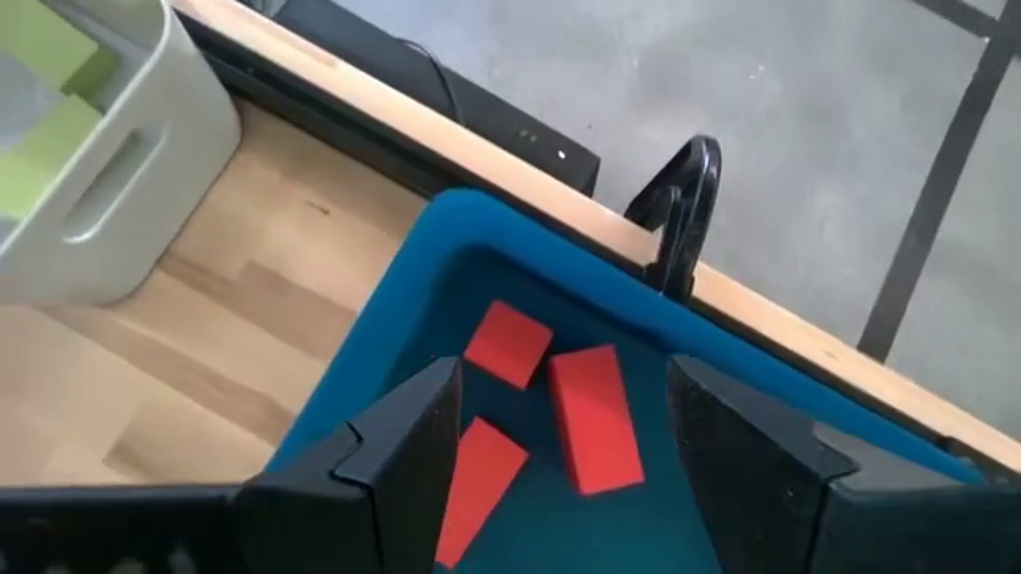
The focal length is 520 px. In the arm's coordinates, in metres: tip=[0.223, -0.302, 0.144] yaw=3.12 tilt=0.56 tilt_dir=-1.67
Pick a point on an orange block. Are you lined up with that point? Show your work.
Orange block: pixel (508, 343)
Spot straight below the gripper: (530, 385)
Error right in the picture: about -0.010 m
Error up in the picture: about 0.019 m
Picture right, in the arm's axes = (cos(yaw), sin(yaw)) = (cos(3.12), sin(3.12)) = (-1.000, 0.022)
Picture up, in the arm's axes = (-sin(yaw), cos(yaw)) = (-0.022, -1.000)
Move = error right * picture right + error up * picture up = -0.010 * (-1.000, 0.022) + 0.019 * (-0.022, -1.000) = (0.010, -0.019) m
New position = tip + move = (0.223, -0.302) + (0.010, -0.019) = (0.233, -0.321) m
Length of the move = sqrt(0.010^2 + (-0.019)^2) = 0.021 m
Lined up (within 0.02 m)? 0.021 >= 0.02, so no
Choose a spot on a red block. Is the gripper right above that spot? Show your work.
Red block: pixel (597, 431)
Spot straight below the gripper: (530, 385)
Error right in the picture: about 0.029 m
Error up in the picture: about -0.019 m
Picture right, in the arm's axes = (cos(yaw), sin(yaw)) = (cos(3.12), sin(3.12)) = (-1.000, 0.022)
Picture up, in the arm's axes = (-sin(yaw), cos(yaw)) = (-0.022, -1.000)
Move = error right * picture right + error up * picture up = 0.029 * (-1.000, 0.022) + (-0.019) * (-0.022, -1.000) = (-0.029, 0.020) m
New position = tip + move = (0.223, -0.302) + (-0.029, 0.020) = (0.194, -0.282) m
Length of the move = sqrt((-0.029)^2 + 0.020^2) = 0.035 m
Lined up (within 0.02 m)? 0.035 >= 0.02, so no
